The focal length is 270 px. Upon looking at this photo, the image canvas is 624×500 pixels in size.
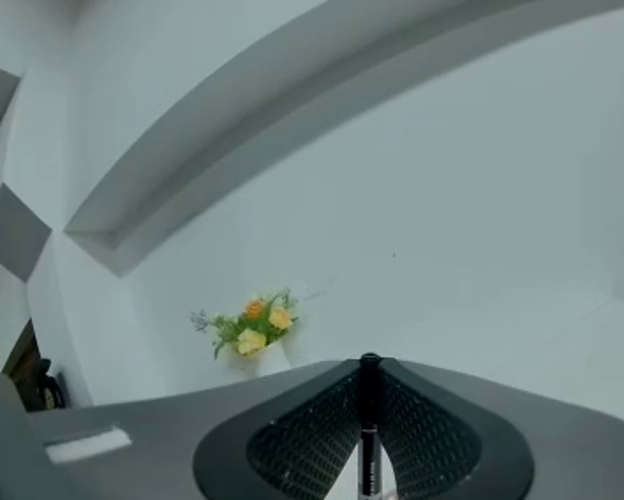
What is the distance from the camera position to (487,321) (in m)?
0.404

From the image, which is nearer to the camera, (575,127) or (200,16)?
(575,127)

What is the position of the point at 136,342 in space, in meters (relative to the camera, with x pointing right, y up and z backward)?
(-0.523, -0.271, -0.736)

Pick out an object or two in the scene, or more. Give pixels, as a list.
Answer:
- pen [367,469]

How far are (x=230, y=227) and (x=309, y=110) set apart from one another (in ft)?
1.057

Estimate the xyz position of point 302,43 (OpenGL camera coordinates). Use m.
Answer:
(-0.038, 0.409, -0.452)

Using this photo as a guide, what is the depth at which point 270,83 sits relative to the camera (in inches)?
21.23

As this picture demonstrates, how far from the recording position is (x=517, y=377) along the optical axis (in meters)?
0.332

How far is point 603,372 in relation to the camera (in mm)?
216

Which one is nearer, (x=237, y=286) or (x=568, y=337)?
(x=568, y=337)

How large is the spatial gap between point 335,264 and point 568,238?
45.4cm

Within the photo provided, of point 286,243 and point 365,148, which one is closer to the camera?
point 365,148

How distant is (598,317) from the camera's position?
296 millimetres

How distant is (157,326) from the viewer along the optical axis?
0.719 meters

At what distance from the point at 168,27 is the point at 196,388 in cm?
90.8

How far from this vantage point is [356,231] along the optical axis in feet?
1.659

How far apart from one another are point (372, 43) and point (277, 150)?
13.16 inches

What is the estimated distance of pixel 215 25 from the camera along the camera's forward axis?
459 millimetres
